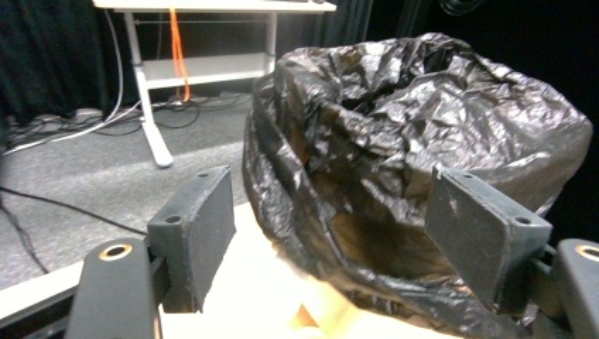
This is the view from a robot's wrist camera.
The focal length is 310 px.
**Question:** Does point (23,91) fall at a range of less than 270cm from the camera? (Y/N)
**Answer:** Y

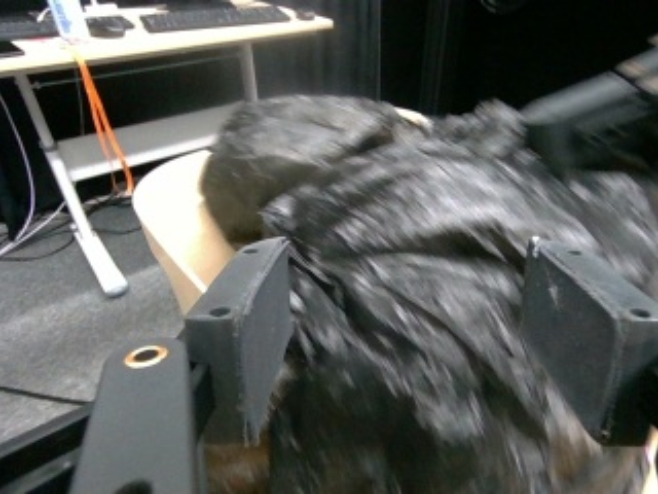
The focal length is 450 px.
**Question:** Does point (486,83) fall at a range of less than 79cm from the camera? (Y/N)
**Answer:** N

